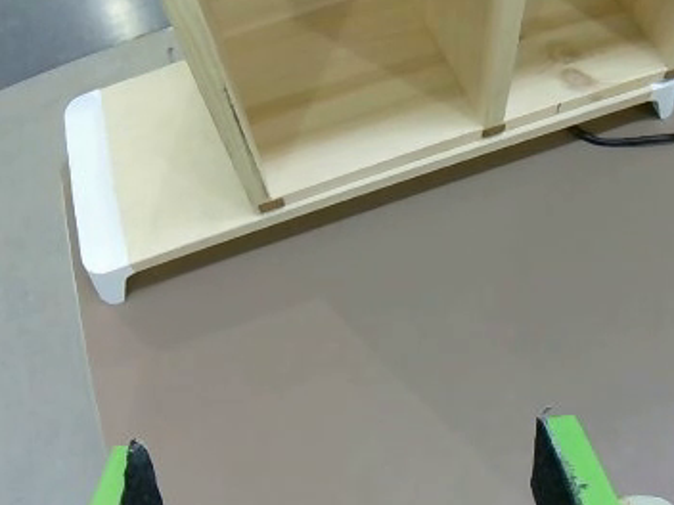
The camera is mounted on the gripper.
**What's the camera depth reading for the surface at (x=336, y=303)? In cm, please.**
I'd say 57.3 centimeters.

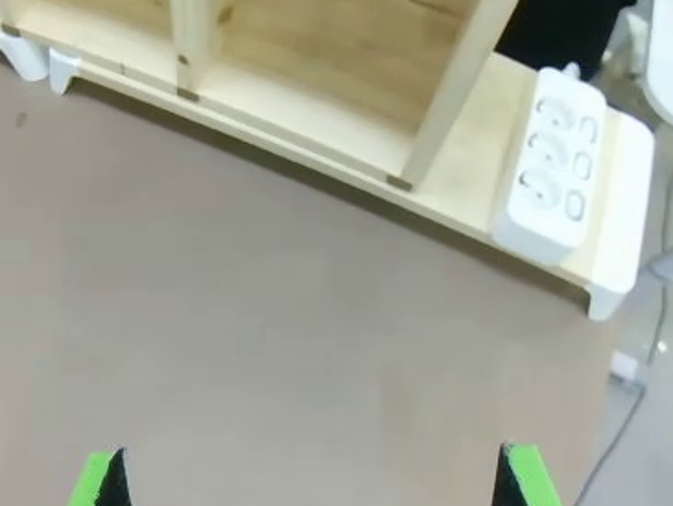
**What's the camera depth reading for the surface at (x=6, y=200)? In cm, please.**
I'd say 54.0 centimeters.

